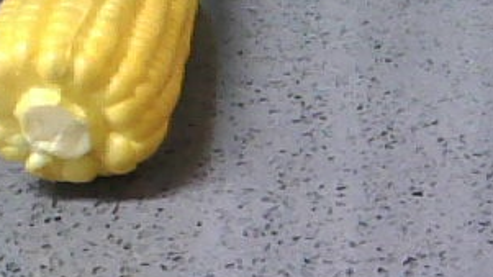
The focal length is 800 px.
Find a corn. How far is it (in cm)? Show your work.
Pixel: (92, 22)
Opposite edges: (1, 3), (190, 50)
Apparent size = sqrt((190 - 1)**2 + (50 - 3)**2) = 195 px
True size ~ 5.2 cm
Depth = focal length * true size / apparent size = 800 * 5.2 / 195 = 21.3 cm
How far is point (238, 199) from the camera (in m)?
0.216
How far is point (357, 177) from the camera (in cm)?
22.4
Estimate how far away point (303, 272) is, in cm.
19.4
